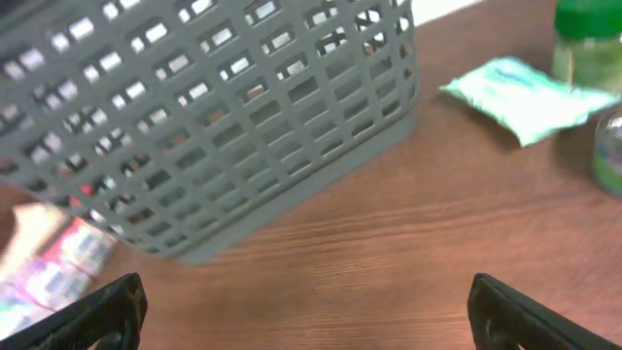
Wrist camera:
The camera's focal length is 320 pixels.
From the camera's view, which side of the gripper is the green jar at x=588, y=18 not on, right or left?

left

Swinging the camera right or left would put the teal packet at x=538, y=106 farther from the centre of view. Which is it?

left

